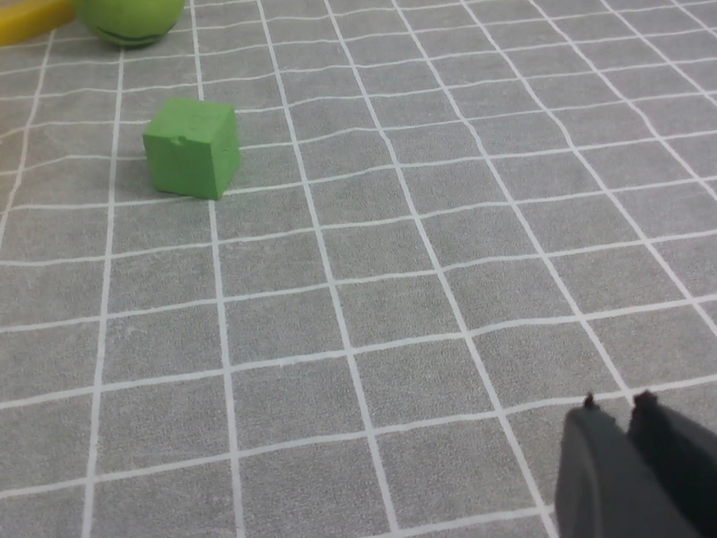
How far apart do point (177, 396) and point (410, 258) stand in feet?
0.394

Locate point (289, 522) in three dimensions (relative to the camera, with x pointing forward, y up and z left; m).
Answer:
(0.235, -0.082, 0.022)

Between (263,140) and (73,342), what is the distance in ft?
0.529

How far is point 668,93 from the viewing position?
1.424ft

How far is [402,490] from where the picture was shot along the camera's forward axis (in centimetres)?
24.4

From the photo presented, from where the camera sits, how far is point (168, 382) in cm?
27.7

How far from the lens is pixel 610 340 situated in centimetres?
29.3

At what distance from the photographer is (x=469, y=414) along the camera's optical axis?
267 millimetres

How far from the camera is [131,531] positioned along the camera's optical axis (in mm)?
232

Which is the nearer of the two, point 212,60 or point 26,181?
point 26,181

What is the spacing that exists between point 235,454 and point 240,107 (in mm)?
238

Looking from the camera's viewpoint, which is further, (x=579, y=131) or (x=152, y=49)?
(x=152, y=49)

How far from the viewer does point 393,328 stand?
0.978 feet

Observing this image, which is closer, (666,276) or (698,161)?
(666,276)

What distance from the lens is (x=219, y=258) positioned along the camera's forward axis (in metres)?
0.329

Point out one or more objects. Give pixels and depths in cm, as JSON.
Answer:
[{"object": "green cube", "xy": [193, 148], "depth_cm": 33.9}]

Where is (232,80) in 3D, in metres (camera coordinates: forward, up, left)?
(0.450, 0.116, 0.077)

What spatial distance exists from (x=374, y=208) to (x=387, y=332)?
0.267 ft
